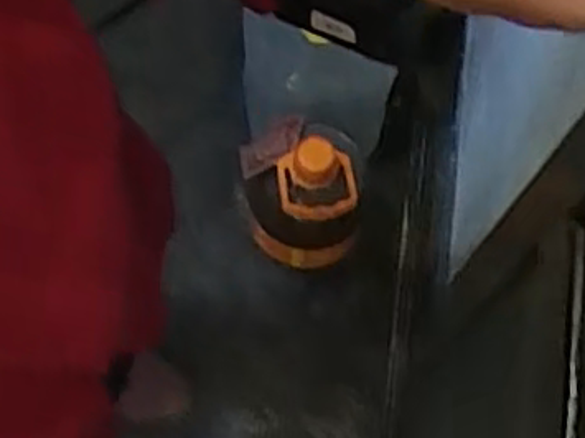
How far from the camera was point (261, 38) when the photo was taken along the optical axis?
111.0cm

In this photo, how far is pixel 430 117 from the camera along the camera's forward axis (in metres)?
1.44

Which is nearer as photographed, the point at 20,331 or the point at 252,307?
the point at 20,331

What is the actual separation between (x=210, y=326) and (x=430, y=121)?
45.0 cm

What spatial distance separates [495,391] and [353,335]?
197 millimetres

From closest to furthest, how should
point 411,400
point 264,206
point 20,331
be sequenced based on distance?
point 20,331
point 264,206
point 411,400

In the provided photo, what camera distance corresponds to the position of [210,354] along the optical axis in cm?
130.8

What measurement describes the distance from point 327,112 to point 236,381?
1.244 ft

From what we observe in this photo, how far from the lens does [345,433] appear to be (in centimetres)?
127.5

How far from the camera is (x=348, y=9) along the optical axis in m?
0.44

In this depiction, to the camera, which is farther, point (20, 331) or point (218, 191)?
point (218, 191)

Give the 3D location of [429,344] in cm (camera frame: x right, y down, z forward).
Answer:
(17.5, 16.1, 125.6)

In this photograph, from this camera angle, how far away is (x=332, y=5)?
0.44 metres

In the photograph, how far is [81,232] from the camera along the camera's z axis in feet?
1.17

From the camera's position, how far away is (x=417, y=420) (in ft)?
4.11

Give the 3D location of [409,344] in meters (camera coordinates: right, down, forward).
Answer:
(0.151, 0.163, 1.269)

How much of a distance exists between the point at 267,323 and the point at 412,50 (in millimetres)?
890

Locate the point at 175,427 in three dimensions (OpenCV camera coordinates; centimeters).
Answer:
(-15.3, 27.3, 129.5)

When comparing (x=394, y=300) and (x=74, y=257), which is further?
(x=394, y=300)

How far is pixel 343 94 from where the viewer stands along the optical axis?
114.2 cm

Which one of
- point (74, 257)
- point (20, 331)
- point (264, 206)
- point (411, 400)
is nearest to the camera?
point (20, 331)

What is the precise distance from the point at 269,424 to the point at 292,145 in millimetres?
403

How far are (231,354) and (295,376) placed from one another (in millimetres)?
90
